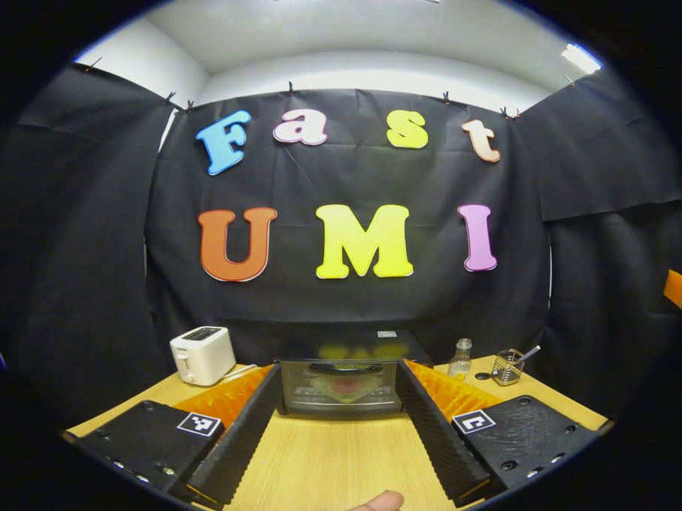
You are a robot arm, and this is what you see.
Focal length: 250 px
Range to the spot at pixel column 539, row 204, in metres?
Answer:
Around 0.763 m
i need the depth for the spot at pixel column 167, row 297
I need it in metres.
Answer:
Around 0.738 m
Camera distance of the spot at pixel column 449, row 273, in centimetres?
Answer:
Around 79.0 cm
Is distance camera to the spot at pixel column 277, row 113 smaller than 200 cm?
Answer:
Yes
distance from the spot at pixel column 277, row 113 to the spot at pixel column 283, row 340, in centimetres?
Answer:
Around 103.8 cm
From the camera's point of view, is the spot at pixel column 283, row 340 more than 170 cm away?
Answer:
No
